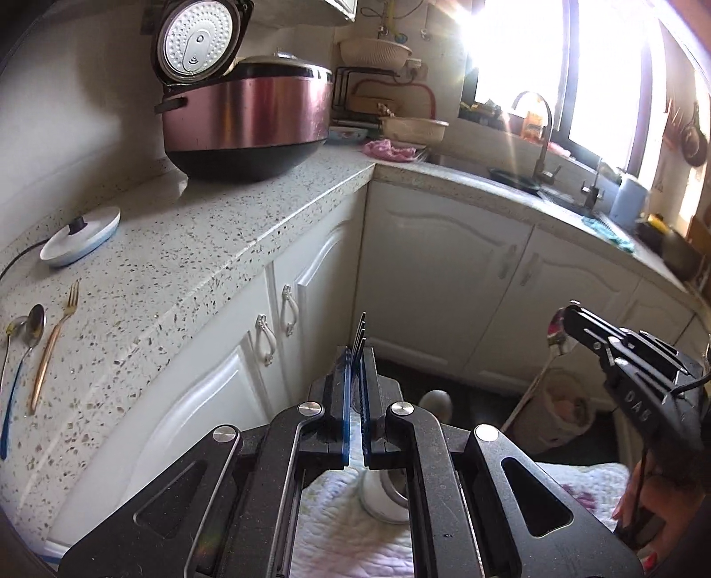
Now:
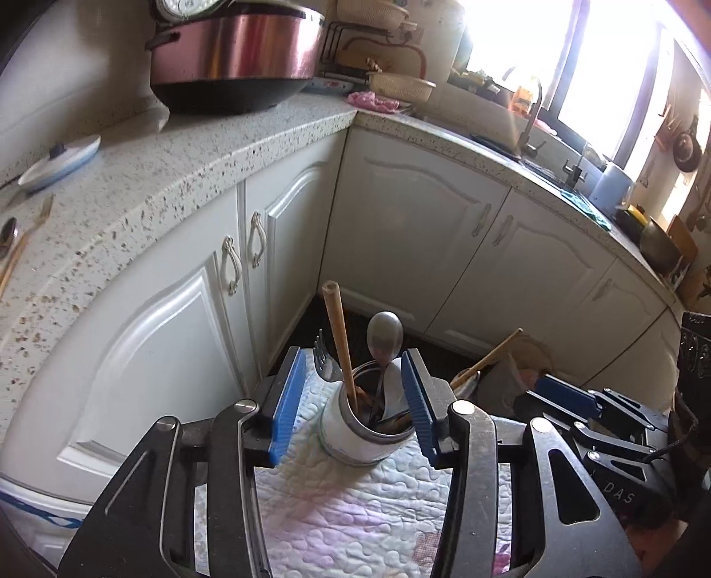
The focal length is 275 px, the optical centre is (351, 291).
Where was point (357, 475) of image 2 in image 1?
[397, 532]
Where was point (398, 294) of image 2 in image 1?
[429, 341]
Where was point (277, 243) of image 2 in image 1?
[308, 309]
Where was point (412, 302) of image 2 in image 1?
[444, 347]
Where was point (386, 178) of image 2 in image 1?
[411, 229]
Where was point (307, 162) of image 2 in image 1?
[332, 224]
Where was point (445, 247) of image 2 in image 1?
[474, 292]
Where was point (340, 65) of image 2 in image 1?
[352, 111]
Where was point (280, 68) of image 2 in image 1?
[294, 134]
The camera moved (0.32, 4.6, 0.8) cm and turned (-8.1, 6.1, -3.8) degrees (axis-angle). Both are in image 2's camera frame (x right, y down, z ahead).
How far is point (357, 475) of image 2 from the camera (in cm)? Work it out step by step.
Same point in image 1: (397, 532)
Lens distortion: too large to triangulate
Estimated depth ≈ 28.5 cm
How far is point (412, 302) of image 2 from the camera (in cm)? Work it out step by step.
Same point in image 1: (444, 347)
Lens distortion: small
Without the rotation = (444, 347) rotated by (8.1, -6.1, 3.8) degrees = (408, 311)
Shift in y = 311 - 302 = 9 px, too small to triangulate
Estimated depth ≈ 96.4 cm
